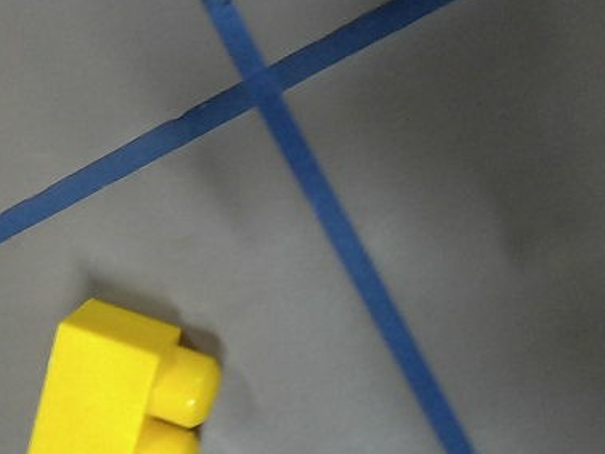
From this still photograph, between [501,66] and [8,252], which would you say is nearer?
[501,66]

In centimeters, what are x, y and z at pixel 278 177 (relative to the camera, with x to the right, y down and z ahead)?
(-0.9, -1.8, 26.3)

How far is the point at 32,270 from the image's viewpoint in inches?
11.00

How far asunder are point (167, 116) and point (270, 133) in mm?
37

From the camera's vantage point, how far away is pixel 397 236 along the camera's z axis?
0.26 meters

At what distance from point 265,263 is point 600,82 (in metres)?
0.13

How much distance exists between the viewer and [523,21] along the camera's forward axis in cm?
24.5

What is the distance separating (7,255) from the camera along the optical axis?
279mm

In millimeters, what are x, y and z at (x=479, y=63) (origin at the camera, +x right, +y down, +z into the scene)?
(58, -54, 249)

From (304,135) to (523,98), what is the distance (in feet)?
0.24

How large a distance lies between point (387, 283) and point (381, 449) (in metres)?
0.06

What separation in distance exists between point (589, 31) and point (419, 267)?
0.10 meters

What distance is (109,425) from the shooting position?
25.4 centimetres

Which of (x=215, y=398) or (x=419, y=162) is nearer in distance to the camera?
(x=419, y=162)

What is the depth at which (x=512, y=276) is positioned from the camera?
26.1 cm

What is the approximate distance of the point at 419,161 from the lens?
257 mm

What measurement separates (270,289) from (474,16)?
0.384 ft

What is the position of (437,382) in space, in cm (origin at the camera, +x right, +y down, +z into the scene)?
(4.8, 5.6, 27.0)

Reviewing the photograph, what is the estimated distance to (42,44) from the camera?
0.863ft

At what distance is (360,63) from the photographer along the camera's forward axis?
9.96 inches
